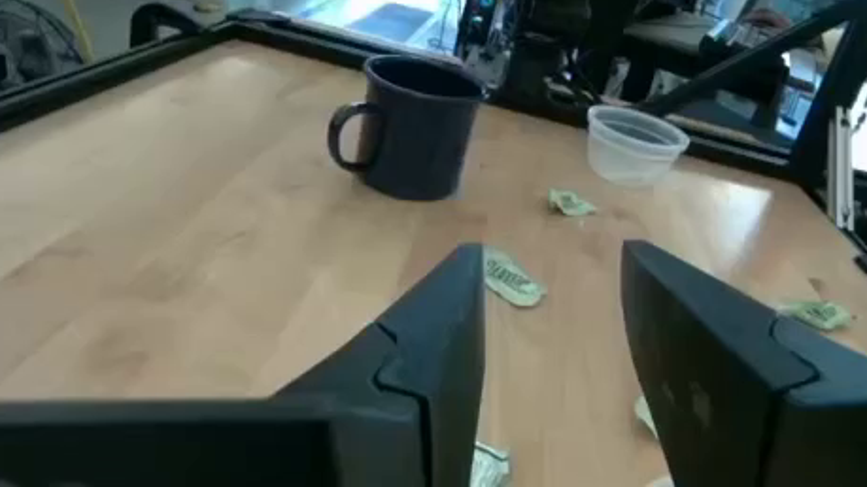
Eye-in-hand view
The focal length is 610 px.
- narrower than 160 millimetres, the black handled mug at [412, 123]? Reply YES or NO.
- YES
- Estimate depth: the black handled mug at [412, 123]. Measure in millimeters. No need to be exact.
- 469 millimetres
